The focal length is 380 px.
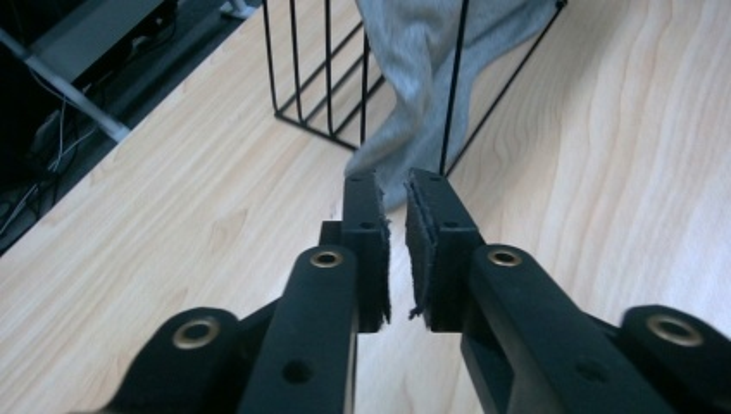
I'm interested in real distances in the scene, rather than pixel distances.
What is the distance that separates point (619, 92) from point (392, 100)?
0.154 meters

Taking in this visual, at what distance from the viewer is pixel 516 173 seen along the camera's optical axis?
232 millimetres

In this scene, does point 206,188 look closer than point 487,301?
No

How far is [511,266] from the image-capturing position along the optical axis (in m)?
0.072

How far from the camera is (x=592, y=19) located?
28.0 centimetres

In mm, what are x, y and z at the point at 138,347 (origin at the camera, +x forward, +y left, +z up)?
(239, 146, -90)

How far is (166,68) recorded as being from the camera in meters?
1.623

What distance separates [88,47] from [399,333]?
158.6 cm

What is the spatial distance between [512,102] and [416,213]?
203mm

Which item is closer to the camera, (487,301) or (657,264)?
(487,301)

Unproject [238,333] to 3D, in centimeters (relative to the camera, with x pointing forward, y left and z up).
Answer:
(6.1, 2.1, -2.1)

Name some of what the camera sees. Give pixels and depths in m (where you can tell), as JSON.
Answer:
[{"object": "hat", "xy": [406, 121]}, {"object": "rack", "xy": [311, 78], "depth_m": 0.328}]

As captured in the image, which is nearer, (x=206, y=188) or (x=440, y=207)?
(x=440, y=207)

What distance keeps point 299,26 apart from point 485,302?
0.378 m

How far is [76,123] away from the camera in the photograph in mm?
1561

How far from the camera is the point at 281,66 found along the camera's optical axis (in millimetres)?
351

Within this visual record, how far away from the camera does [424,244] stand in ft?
0.281

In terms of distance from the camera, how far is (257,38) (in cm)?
38.7
